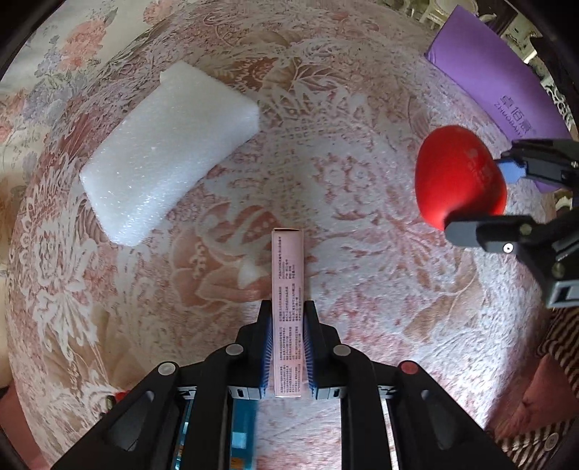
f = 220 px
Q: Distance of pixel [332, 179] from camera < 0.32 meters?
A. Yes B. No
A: A.
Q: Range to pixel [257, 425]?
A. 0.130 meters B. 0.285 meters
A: A.
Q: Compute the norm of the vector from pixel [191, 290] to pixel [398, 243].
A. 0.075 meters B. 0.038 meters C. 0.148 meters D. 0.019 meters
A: C.
